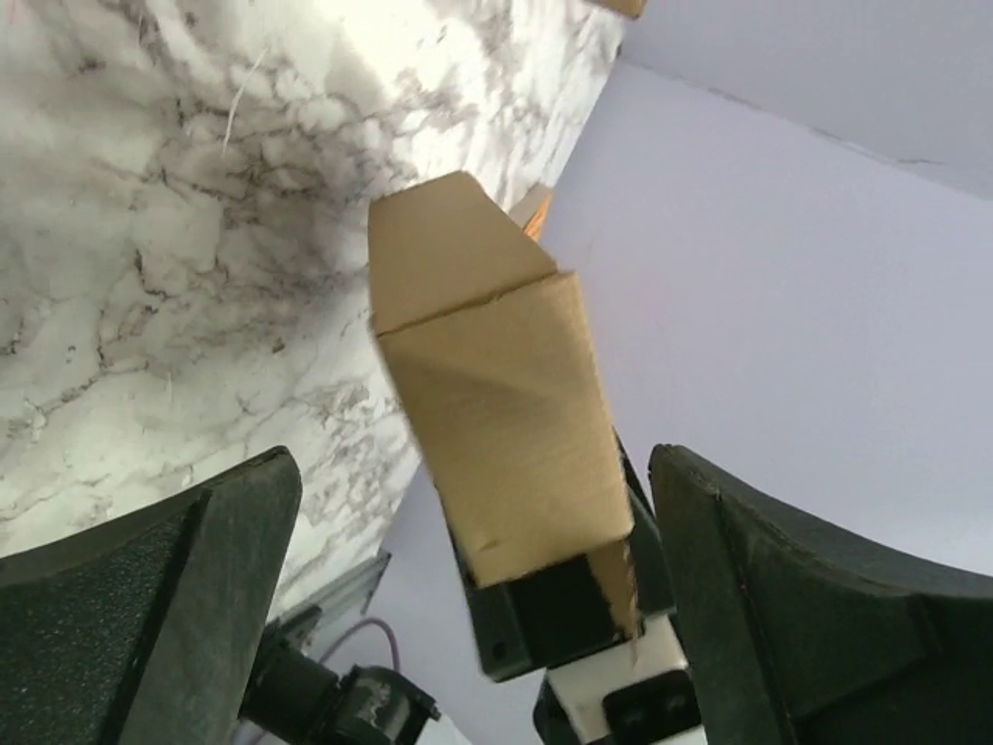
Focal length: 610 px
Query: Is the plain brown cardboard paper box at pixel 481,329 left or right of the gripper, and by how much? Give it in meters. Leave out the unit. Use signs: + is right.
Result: 0.002
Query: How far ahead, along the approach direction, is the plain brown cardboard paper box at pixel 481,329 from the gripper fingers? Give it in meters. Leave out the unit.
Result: 0.025
